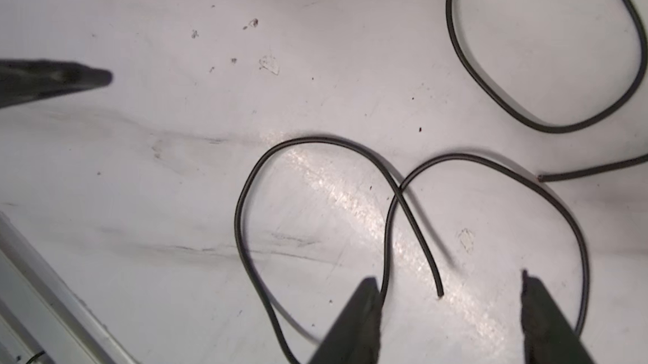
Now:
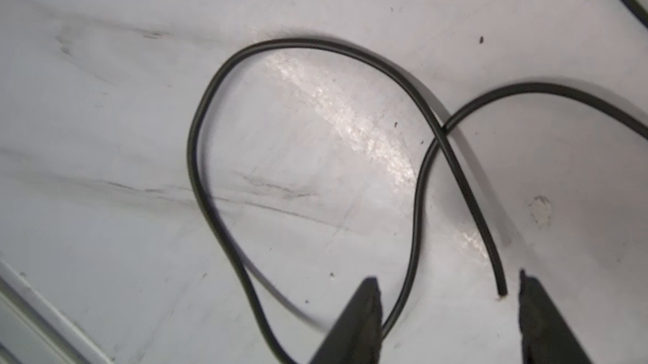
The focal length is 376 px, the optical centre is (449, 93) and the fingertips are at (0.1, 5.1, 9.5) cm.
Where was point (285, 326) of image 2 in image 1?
[298, 346]
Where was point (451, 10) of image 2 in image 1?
[401, 113]
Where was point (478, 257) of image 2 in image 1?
[429, 277]
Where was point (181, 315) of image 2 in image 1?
[221, 346]
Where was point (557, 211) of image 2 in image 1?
[477, 238]
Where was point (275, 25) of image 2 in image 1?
[294, 129]
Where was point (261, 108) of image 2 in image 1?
[284, 184]
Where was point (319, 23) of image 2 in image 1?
[322, 126]
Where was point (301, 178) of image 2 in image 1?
[309, 231]
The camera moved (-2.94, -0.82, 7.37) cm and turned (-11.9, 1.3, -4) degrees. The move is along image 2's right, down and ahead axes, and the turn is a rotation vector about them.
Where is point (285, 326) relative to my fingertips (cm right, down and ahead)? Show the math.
In image 1: (298, 346)
Lens distortion: small
Corrected for the turn = (298, 346) rotated by (11.9, -1.3, 4) degrees = (291, 237)
Shift in y = 237 - 326 = -89 px
Pixels from centre = 237 - 93 = 144 px
Depth = (focal length * move down - pixels from centre * move ahead) / shift = (376 * (-0.82) - 144 * 7.37) / (-89) = (-308.32 - 1061.28) / (-89) = -1369.6 / (-89) = 15.4 cm
Right of the camera: about -6.7 cm
Down from the camera: about 8.9 cm
From the fingertips = (right, down, depth) - fingertips = (-6.7, 8.9, 15.4) - (0.1, 5.1, 9.5) = (-6.8, 3.8, 5.9) cm
Between the fingers? no
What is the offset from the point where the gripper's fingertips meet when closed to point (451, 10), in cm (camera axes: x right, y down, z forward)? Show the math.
In image 1: (401, 113)
Lens distortion: small
Corrected for the turn = (401, 113) rotated by (11.9, -1.3, 4) degrees = (393, 31)
Shift in x = 393 - 451 = -58 px
Pixels from centre = 393 - 449 = -56 px
Depth = (focal length * move right - pixels from centre * move ahead) / shift = (376 * (-2.94) - (-56) * 7.37) / (-58) = (-1105.44 - (-412.72)) / (-58) = -692.72 / (-58) = 11.9 cm
Right of the camera: about 0.1 cm
Down from the camera: about -2.4 cm
From the fingertips = (right, down, depth) - fingertips = (0.1, -2.4, 11.9) - (0.1, 5.1, 9.5) = (0.0, -7.5, 2.4) cm
Between the fingers? no
